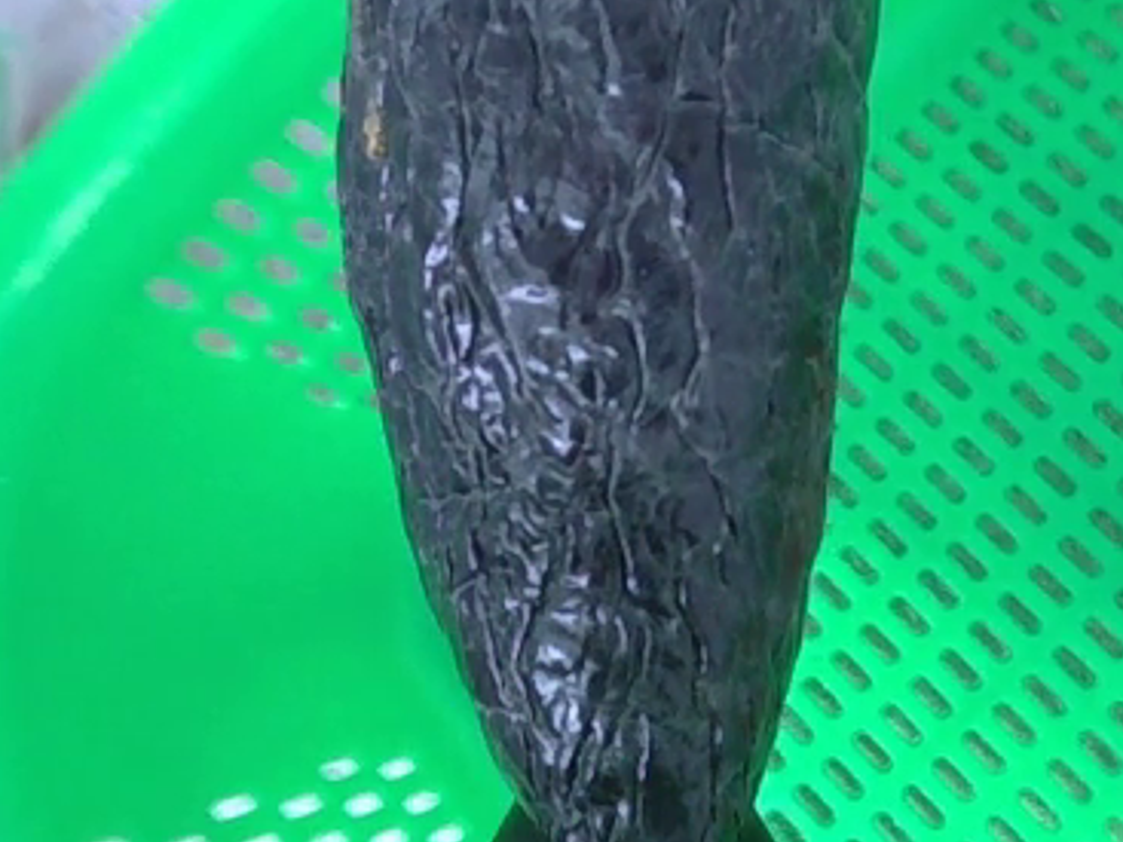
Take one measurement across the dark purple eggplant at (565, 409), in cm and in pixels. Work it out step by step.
True size ≈ 3.0 cm
Opposite edges: (381, 405), (831, 416)
Size in pixels = sqrt((831 - 381)^2 + (416 - 405)^2) = 450 px
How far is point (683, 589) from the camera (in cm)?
7.4
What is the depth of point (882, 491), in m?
0.205
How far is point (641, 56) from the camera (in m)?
0.069
